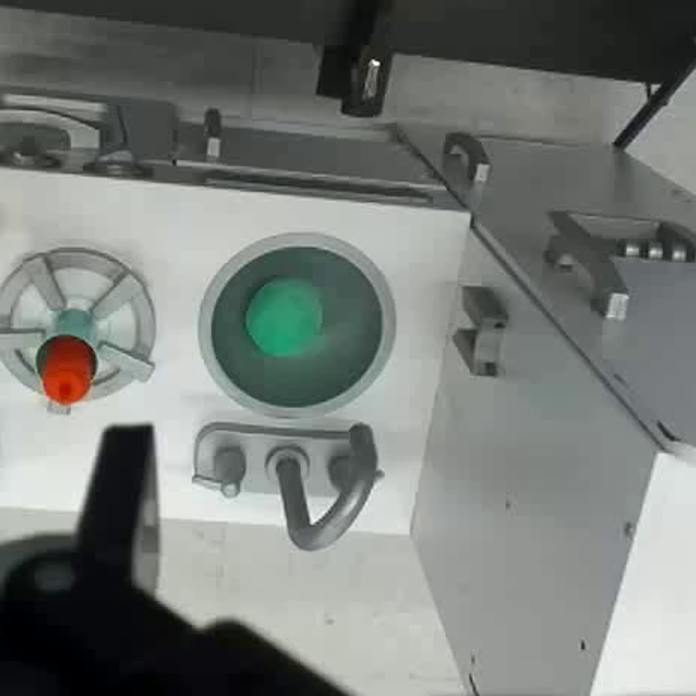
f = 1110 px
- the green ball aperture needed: 2.6 inches
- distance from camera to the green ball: 36.9 inches
